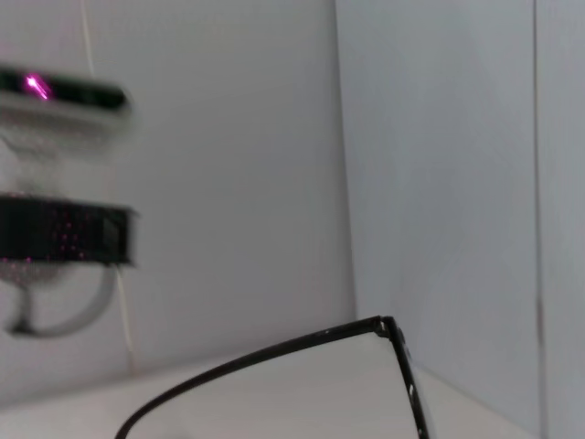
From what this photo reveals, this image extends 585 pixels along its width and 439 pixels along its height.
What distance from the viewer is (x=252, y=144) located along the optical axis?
2.899 feet

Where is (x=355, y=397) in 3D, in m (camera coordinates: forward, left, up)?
(0.721, -0.073, -0.229)

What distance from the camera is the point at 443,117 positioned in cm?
69.9

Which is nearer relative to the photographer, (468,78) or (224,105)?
(468,78)

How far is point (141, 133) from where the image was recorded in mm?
811

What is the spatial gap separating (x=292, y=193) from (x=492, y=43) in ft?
1.347

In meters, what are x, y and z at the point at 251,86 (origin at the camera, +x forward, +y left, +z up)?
(0.868, 0.073, 0.211)

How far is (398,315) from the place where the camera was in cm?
84.5

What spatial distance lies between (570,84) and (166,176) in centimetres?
55.2

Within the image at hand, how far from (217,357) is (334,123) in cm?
42.8

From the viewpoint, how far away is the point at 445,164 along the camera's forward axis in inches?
27.79

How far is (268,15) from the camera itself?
2.825 ft

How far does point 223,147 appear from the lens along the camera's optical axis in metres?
0.865

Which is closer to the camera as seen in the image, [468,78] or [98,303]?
[468,78]

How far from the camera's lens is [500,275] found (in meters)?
0.643

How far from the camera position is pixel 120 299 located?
2.739ft

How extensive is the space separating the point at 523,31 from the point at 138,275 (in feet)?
1.996

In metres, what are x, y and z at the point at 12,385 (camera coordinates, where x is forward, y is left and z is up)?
(0.786, 0.403, -0.232)

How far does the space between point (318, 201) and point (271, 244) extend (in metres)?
0.111

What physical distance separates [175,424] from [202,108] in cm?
45.0

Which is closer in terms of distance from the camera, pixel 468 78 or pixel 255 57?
pixel 468 78
